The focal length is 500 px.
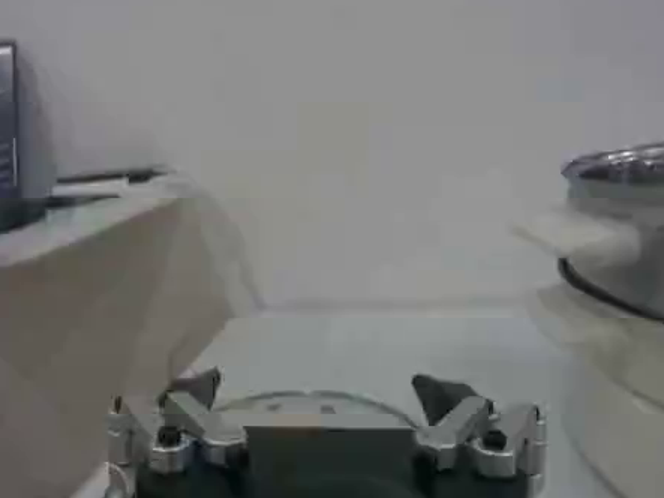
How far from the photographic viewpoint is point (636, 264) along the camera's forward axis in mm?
290

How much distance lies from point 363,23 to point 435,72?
115 mm

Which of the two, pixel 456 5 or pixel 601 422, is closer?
pixel 601 422

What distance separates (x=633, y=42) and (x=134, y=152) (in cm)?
69.7

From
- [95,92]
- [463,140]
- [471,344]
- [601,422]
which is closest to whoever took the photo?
[601,422]

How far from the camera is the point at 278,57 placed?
2.283 feet

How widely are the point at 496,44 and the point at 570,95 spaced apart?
0.109 metres

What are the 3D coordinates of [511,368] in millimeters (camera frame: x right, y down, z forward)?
(194, 130, 549)

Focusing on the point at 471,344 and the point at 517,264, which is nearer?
the point at 471,344

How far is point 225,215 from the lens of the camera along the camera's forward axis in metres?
0.776

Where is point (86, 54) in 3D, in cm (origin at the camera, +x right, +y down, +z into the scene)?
(-38.9, -30.7, 75.6)

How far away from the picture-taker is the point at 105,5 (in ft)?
2.391

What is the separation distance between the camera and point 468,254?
0.711 metres

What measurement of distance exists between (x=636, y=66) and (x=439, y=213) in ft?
0.919

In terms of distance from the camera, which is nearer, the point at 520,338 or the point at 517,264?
the point at 520,338

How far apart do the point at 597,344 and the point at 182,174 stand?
0.602 metres

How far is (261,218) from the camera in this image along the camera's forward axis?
765mm

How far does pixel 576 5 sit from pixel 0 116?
2.758 ft

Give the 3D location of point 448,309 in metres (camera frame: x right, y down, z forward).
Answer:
(0.164, 0.087, 0.716)

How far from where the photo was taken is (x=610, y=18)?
1.968 ft

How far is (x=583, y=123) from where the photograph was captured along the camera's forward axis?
637 mm

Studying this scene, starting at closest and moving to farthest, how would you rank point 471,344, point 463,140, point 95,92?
point 471,344, point 463,140, point 95,92

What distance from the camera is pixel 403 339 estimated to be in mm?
643
